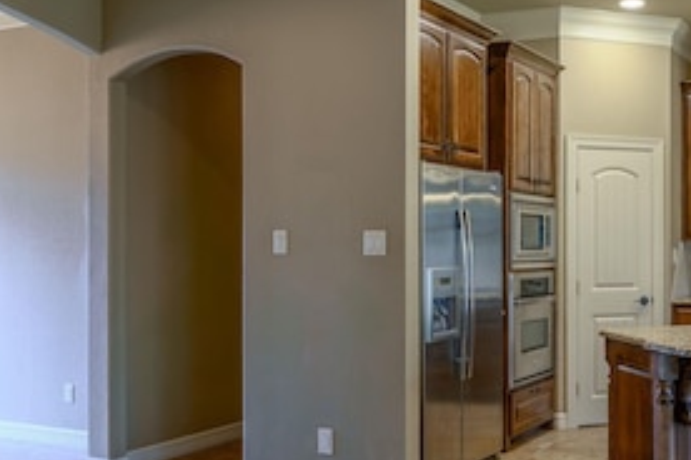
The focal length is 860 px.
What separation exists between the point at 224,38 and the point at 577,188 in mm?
2723

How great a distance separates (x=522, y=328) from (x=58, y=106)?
3.51m

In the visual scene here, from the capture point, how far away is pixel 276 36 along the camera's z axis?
4.71 meters

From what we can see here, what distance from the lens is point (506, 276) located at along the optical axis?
5382mm

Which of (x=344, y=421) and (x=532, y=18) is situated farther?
(x=532, y=18)

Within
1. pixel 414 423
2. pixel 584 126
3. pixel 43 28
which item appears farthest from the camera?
pixel 584 126

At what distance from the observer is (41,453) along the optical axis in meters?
6.16

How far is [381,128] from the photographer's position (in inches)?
170

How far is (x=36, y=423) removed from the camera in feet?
21.2

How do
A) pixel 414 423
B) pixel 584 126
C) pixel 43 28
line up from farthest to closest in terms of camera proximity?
pixel 584 126
pixel 43 28
pixel 414 423

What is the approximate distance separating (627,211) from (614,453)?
2.66 metres

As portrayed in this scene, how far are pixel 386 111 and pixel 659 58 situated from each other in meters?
3.08

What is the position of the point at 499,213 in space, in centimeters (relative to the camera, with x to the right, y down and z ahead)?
(92, -10, 508)

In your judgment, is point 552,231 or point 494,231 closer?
point 494,231

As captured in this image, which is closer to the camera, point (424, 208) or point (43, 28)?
point (424, 208)

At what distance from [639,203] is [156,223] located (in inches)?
134

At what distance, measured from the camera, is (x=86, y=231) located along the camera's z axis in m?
6.03

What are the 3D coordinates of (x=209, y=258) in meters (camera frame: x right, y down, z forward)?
(-0.87, 0.19, 6.04)

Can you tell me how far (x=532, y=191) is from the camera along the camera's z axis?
18.8ft

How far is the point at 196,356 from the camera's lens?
5.94m

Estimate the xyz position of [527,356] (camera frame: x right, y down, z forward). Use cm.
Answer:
(122, 85, 568)

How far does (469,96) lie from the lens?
4.89 meters

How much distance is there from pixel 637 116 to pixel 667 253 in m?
1.08
